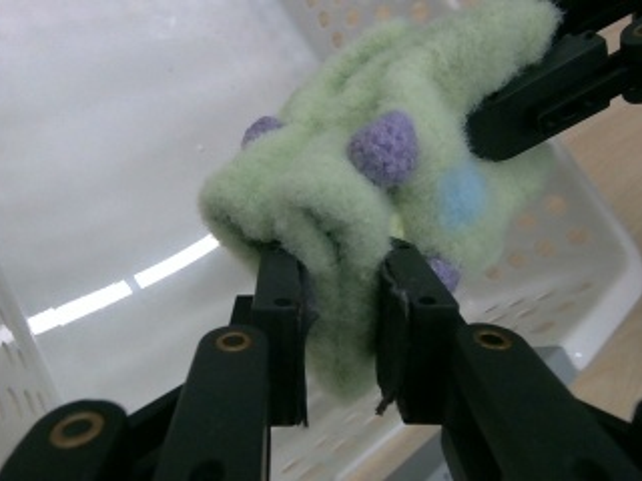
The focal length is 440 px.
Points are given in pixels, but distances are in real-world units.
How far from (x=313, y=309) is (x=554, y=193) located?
138 mm

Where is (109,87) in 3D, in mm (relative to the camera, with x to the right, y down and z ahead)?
(-101, -73, 203)

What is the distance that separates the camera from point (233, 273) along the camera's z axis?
0.635ft

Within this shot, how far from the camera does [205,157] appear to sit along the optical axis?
21.0cm

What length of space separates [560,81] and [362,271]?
65 mm

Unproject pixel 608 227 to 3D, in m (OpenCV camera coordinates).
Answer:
(0.113, -0.005, 0.175)

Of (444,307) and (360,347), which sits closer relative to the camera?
(444,307)

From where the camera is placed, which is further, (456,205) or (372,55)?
(372,55)

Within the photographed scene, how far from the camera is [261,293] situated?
7.8 centimetres

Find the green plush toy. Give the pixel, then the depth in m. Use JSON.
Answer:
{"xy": [378, 191], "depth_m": 0.093}

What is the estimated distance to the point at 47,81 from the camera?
0.19 m

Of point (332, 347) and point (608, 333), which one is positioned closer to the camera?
point (332, 347)

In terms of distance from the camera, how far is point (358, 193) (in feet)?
0.29

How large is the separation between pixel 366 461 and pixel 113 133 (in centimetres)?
17.2

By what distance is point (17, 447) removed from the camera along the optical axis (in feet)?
0.17

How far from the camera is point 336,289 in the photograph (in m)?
0.10

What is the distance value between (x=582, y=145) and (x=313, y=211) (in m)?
0.33

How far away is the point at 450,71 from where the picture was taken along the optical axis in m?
0.10
